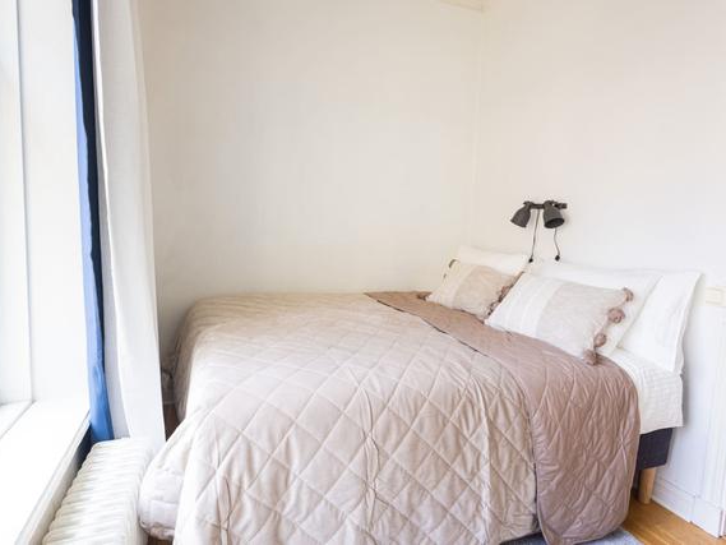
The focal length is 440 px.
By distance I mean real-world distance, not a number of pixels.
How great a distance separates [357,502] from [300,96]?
2.42m

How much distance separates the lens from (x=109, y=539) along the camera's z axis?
1070mm

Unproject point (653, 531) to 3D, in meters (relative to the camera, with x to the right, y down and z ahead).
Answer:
(1.19, 1.06, 1.79)

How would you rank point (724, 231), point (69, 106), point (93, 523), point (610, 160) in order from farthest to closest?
1. point (610, 160)
2. point (724, 231)
3. point (69, 106)
4. point (93, 523)

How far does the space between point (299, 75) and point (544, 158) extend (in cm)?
163

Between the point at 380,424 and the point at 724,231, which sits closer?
the point at 380,424

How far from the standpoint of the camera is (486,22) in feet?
10.5

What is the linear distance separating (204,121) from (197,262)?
33.8 inches

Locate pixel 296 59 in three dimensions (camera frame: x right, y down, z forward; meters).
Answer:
(-0.43, -1.37, 2.79)

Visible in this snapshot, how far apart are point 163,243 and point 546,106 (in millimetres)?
2456

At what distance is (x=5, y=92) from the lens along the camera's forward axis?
1362mm

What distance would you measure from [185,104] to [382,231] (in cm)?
150

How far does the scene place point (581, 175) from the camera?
7.86 feet

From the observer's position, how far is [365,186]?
308cm

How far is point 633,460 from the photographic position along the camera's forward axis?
1.70 metres

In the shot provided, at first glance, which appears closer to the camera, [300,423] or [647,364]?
[300,423]

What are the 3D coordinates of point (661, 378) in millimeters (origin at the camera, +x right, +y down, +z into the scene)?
(1217, 432, 1787)

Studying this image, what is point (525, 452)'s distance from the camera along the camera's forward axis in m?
1.53

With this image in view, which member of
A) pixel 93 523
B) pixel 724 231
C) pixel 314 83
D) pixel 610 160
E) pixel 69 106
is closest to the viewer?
pixel 93 523

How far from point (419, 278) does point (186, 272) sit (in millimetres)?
1649

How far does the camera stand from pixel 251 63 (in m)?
2.70

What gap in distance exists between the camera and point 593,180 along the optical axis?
232cm

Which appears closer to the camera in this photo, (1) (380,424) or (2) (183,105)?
(1) (380,424)
